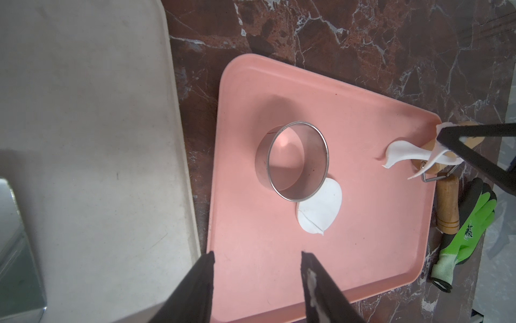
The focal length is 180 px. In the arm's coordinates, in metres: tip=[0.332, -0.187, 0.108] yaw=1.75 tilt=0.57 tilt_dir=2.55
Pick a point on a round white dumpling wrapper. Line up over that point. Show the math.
Round white dumpling wrapper: at (318, 210)
Spot straight below the gripper: (219, 209)
Offset right in the image ≈ 0.120 m
Offset up in the image ≈ -0.016 m
Image right, in the arm's axes = (cos(yaw), sin(yaw)) = (cos(1.75), sin(1.75)) = (-0.178, 0.984)
Image up, in the arm's axes = (-sin(yaw), cos(yaw)) = (-0.984, -0.178)
Move = offset right * image right + offset up * image up = 0.120 * (-0.178, 0.984) + (-0.016) * (-0.984, -0.178) = (-0.006, 0.121) m
New position = tip + move = (0.332, -0.187) + (-0.006, 0.121) = (0.326, -0.066) m
Distance to move = sqrt((-0.006)^2 + 0.121^2) = 0.121 m
Lined up before the move (within 0.02 m)? 0.121 >= 0.02, so no
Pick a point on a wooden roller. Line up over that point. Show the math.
Wooden roller: at (447, 186)
Spot straight below the gripper: (219, 209)
Offset right in the image ≈ 0.376 m
Offset up in the image ≈ -0.007 m (as if seen from straight overhead; perspective puts the point's pixel above the landing spot)
Image right, in the arm's axes = (cos(yaw), sin(yaw)) = (cos(1.75), sin(1.75)) = (-0.178, 0.984)
Image up, in the arm's axes = (-sin(yaw), cos(yaw)) = (-0.984, -0.178)
Move = offset right * image right + offset up * image up = 0.376 * (-0.178, 0.984) + (-0.007) * (-0.984, -0.178) = (-0.060, 0.371) m
New position = tip + move = (0.332, -0.187) + (-0.060, 0.371) = (0.272, 0.184) m
Distance to move = sqrt((-0.060)^2 + 0.371^2) = 0.376 m
Lined up before the move (within 0.02 m)? 0.376 >= 0.02, so no
